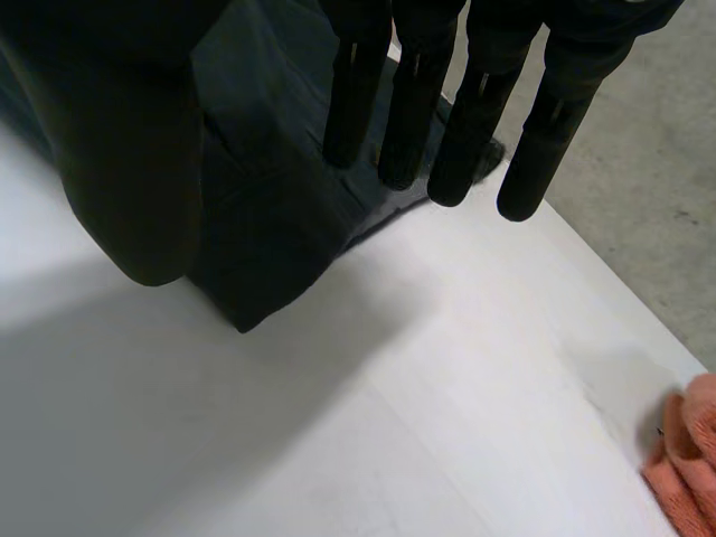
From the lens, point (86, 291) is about 13 centimetres away.
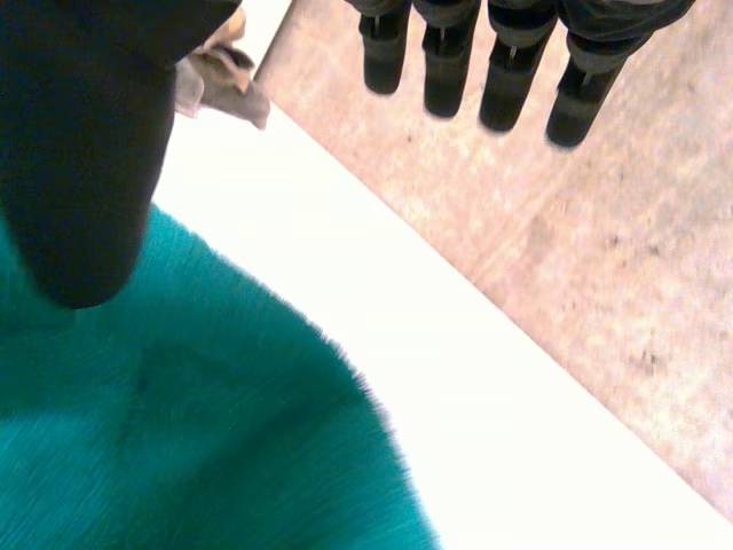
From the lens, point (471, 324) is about 46 centimetres away.
